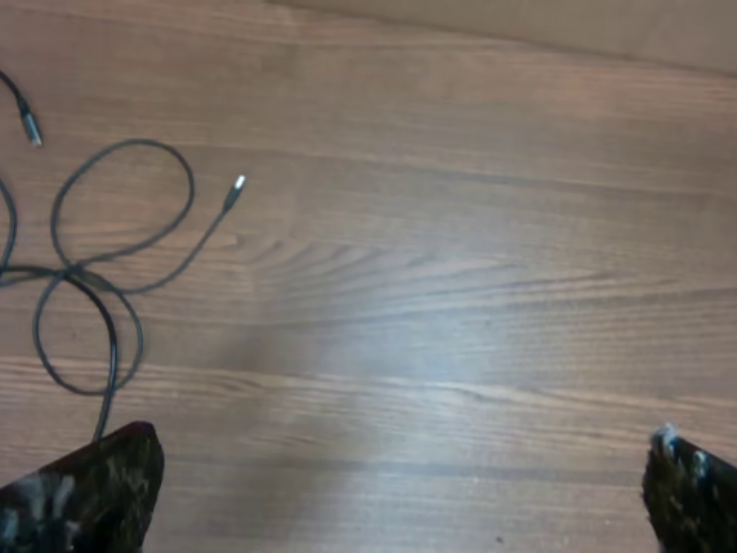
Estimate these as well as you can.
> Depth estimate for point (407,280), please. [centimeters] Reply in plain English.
47.4 cm, roughly.
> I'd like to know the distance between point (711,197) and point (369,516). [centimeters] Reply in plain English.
Close to 48.4 cm.
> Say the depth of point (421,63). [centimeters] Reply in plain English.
Maybe 52.5 cm.
